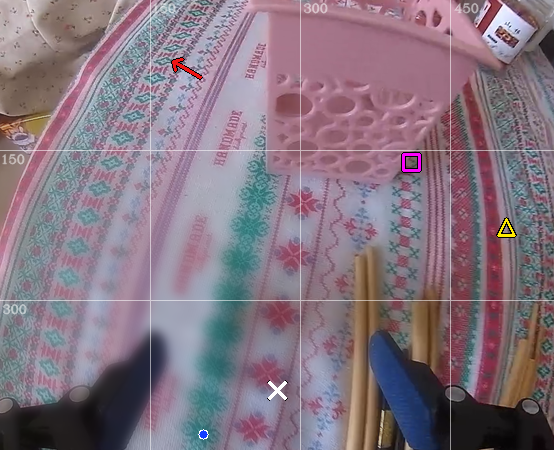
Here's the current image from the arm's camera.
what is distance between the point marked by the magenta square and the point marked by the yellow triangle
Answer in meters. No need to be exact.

0.08

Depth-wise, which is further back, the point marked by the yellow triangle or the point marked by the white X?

point marked by the yellow triangle

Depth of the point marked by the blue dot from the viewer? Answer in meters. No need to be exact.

0.11

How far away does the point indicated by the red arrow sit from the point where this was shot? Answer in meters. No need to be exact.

0.18

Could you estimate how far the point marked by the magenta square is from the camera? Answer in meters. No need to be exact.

0.16

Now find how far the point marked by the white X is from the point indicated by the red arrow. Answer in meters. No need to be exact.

0.22

